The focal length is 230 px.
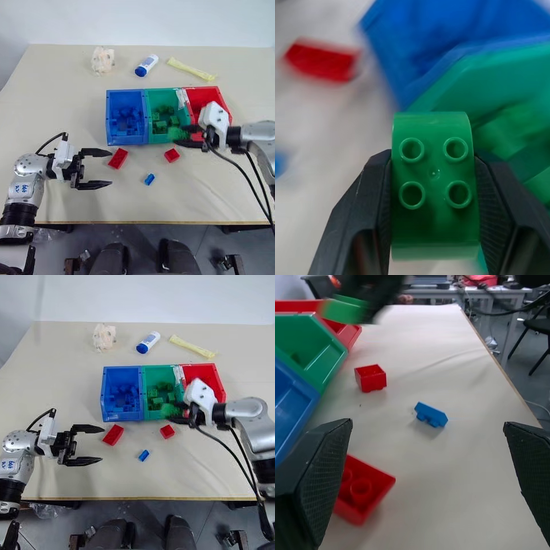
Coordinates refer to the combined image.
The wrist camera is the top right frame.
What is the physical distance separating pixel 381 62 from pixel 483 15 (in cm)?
15.1

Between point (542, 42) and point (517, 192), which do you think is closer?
point (517, 192)

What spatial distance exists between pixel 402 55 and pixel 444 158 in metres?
0.142

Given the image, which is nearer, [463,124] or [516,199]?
[516,199]

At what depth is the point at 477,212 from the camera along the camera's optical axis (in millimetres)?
82

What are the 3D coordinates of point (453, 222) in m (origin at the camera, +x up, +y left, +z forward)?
(-0.031, -0.015, 0.082)

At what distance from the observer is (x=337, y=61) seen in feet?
0.713

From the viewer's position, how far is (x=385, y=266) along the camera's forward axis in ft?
0.224

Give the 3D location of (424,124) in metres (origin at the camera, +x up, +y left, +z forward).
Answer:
(0.005, -0.005, 0.093)

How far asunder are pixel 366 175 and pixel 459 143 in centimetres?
3.8

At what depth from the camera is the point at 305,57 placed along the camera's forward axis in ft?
0.706

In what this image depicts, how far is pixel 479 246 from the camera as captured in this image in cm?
8.3

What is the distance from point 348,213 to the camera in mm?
62

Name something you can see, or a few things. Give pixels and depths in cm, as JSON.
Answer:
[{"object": "green block", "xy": [433, 190], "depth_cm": 8.5}]

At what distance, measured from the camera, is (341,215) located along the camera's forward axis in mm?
62

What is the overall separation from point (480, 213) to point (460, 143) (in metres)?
0.027

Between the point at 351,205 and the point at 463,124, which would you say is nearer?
the point at 351,205

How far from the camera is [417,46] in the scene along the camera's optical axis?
25.9cm
